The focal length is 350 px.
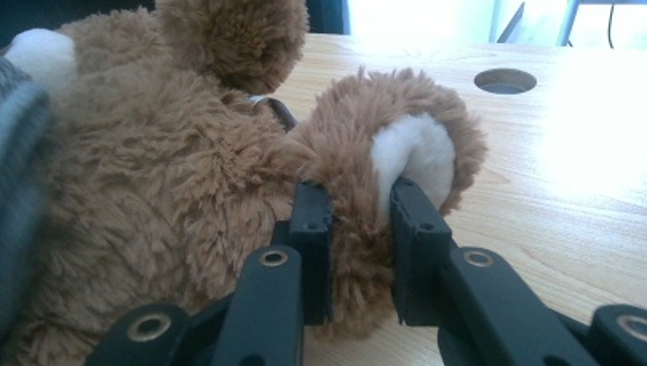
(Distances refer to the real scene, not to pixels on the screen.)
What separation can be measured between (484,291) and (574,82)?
30.8 cm

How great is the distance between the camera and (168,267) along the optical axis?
0.288 ft

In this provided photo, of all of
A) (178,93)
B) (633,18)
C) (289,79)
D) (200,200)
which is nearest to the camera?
(200,200)

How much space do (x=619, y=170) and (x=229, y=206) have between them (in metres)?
0.234

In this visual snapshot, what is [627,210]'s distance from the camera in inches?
7.31

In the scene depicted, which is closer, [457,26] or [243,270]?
[243,270]

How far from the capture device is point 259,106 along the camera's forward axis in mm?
129

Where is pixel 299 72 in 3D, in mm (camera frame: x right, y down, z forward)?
(-27, -123, 387)

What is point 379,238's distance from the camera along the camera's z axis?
3.51 inches

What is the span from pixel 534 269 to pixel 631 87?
20.8 centimetres

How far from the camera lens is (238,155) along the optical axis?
0.098m

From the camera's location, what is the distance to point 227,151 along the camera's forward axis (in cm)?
9.9

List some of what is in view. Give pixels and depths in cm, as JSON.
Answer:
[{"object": "bear", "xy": [371, 190], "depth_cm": 8.9}]

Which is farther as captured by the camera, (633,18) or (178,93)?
(633,18)

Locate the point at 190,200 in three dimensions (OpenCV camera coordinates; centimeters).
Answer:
(-3.5, 0.5, 9.2)

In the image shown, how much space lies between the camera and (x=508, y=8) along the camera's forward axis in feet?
5.305

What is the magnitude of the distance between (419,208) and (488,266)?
2.0cm

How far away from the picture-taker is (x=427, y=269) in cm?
7.6
